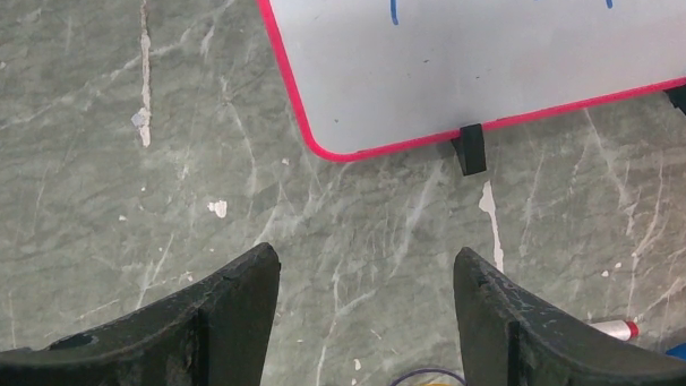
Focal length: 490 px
**Which half of the photo should I crop off to remove the part of the whiteboard at 451,24, right or left?**
Right.

**After exchanging the two side halves of this picture, would the left half contain the part of the whiteboard at 451,24?**
Yes.

